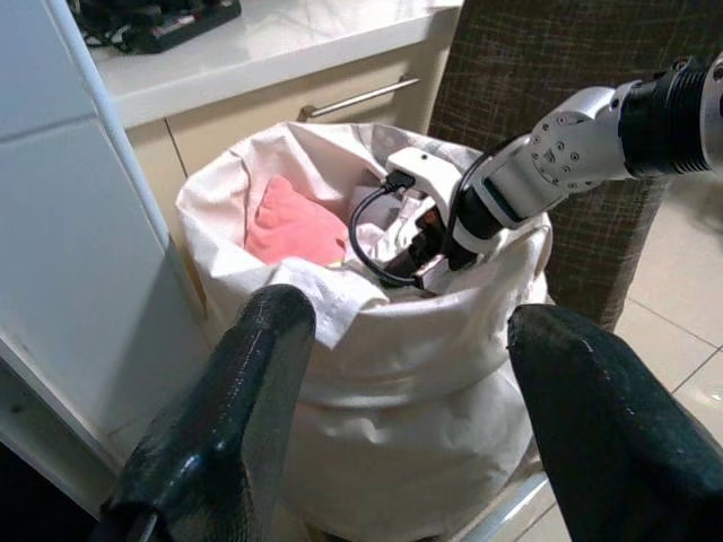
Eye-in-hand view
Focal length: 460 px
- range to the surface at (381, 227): 51.8 cm
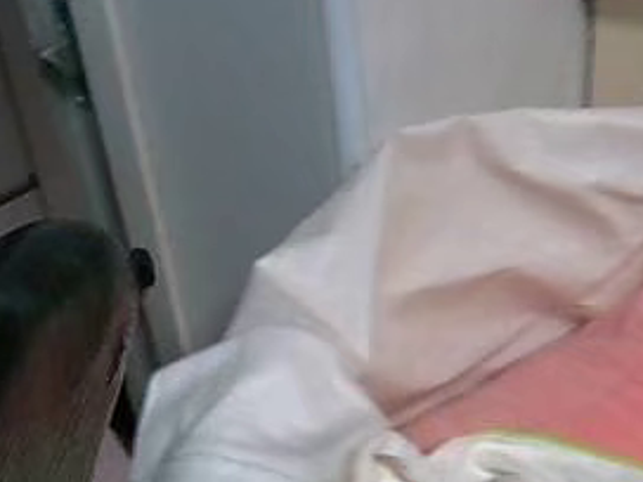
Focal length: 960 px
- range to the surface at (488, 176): 40.6 cm
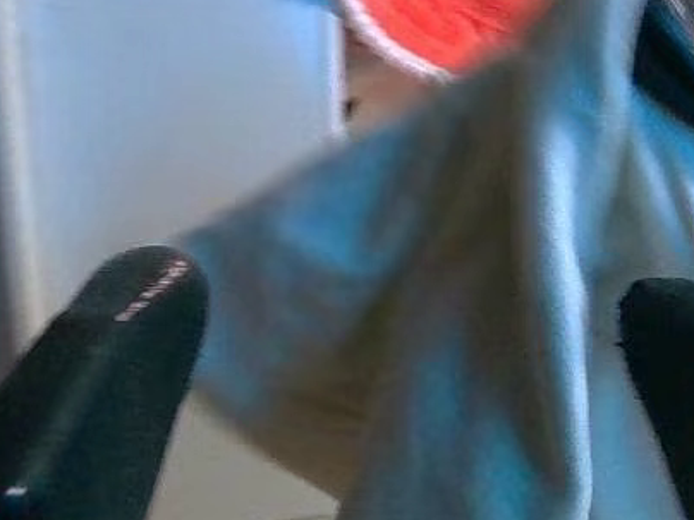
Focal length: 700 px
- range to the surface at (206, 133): 31.7 cm
